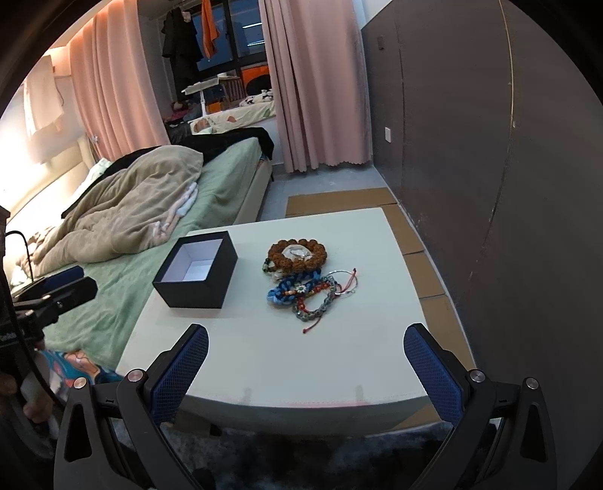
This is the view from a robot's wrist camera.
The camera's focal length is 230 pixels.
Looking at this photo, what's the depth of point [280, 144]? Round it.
Around 63 in.
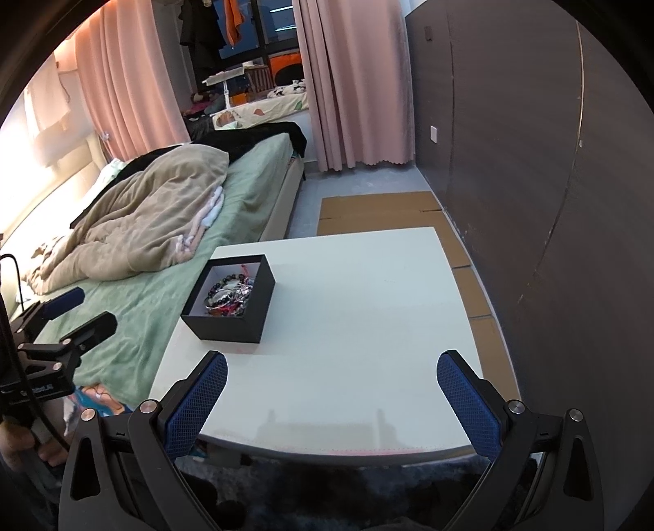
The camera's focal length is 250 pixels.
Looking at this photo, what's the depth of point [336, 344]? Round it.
Around 12 in.
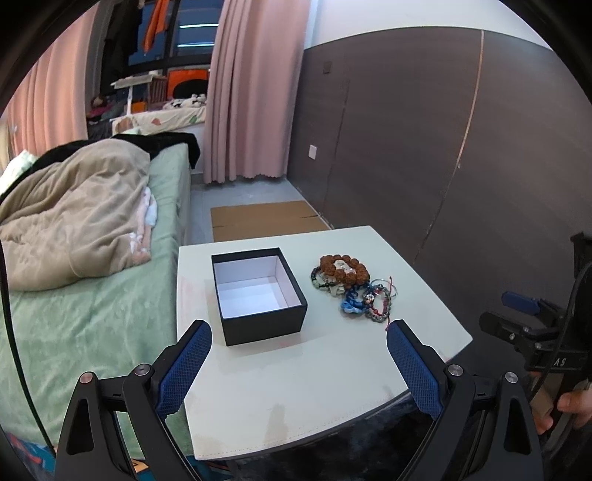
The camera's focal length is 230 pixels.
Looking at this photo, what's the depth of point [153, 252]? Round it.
Around 15 in.
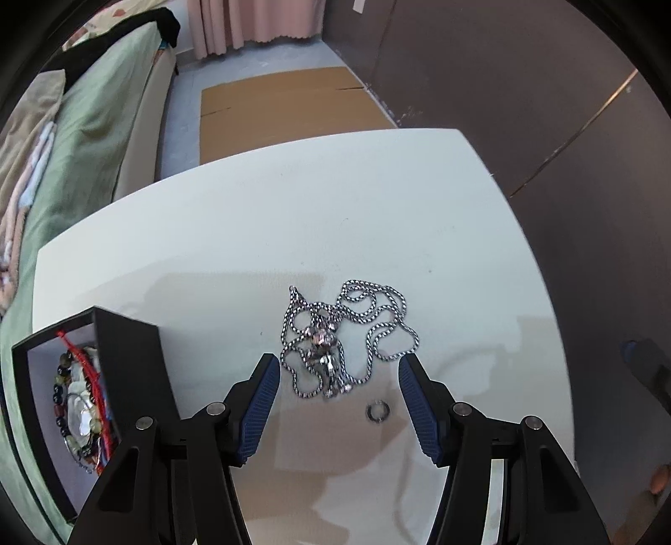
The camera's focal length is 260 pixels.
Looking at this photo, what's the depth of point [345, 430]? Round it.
Around 5 in.
